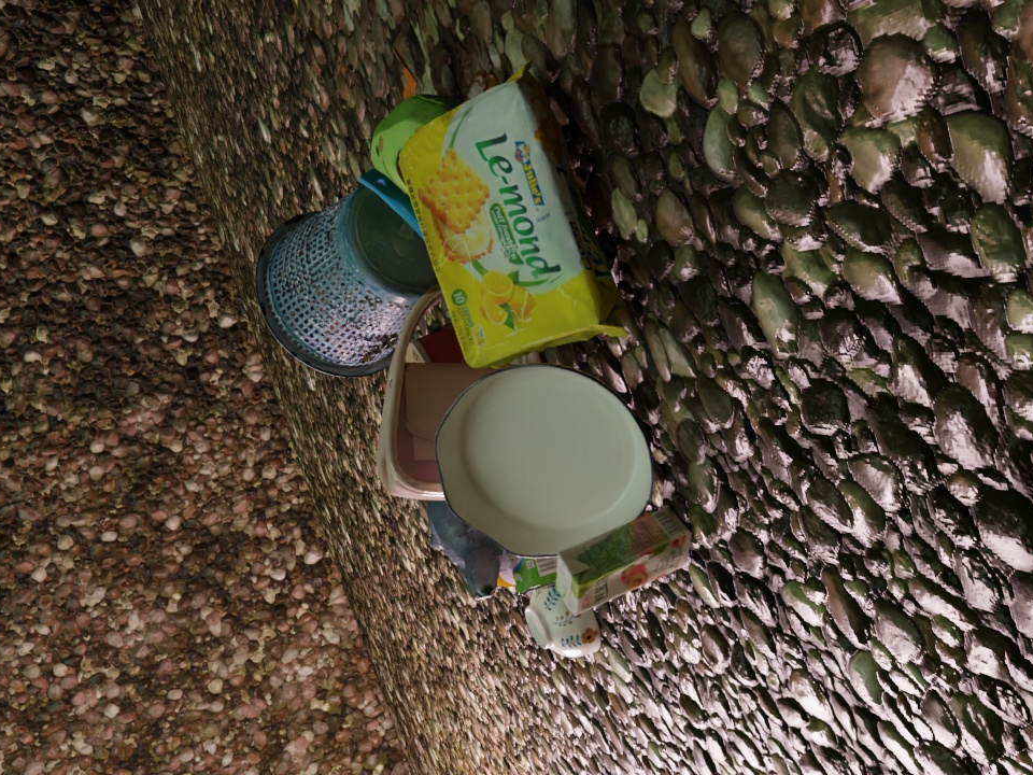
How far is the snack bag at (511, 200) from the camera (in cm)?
87.5
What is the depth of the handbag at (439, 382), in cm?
103.9
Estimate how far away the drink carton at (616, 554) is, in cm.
89.9
